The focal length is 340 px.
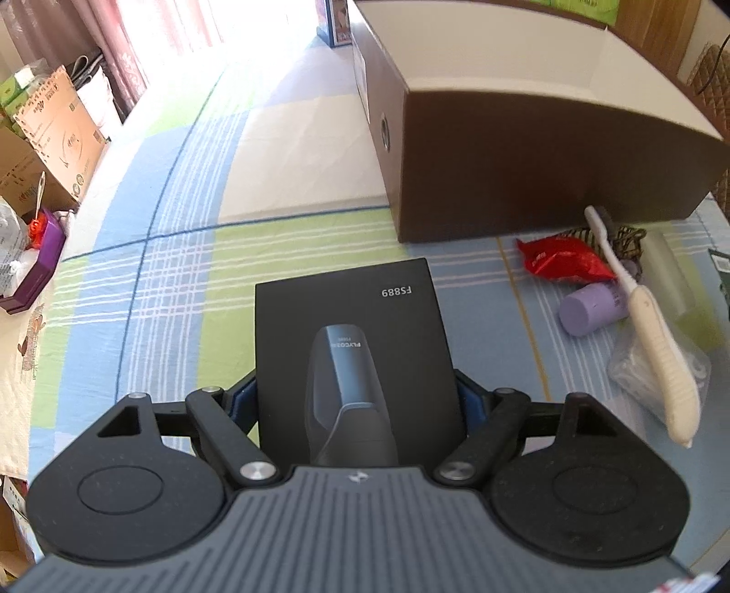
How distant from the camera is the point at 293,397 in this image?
11.9cm

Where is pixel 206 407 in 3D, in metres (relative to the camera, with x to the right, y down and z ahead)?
(-0.042, 0.032, 0.083)

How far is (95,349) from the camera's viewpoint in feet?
0.683

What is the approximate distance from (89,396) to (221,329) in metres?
0.130

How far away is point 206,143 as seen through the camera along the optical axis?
31.0 centimetres

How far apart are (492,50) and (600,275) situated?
0.297 meters

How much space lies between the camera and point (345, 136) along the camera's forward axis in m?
0.294

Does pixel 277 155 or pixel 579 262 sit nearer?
pixel 579 262

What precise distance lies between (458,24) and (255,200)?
0.287 metres

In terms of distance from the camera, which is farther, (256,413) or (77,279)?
(77,279)

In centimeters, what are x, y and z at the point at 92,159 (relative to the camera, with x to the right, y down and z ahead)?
(-90.9, -44.3, 82.8)

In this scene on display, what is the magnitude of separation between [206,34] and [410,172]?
140.8cm

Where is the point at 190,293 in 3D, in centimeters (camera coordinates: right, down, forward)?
(-12.3, 0.3, 22.7)

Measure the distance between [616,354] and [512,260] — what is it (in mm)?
102

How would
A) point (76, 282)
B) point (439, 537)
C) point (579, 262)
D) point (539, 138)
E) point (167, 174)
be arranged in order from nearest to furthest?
point (439, 537) → point (539, 138) → point (579, 262) → point (76, 282) → point (167, 174)

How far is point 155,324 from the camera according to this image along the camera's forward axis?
21.7 centimetres

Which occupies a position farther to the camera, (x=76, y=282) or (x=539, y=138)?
(x=76, y=282)

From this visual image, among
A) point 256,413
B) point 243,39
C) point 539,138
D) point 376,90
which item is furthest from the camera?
point 243,39

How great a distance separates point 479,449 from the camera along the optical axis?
0.216ft

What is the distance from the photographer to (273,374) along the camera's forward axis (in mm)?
124

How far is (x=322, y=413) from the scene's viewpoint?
99 millimetres

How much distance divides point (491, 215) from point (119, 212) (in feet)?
1.104

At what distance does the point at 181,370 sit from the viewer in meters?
0.199
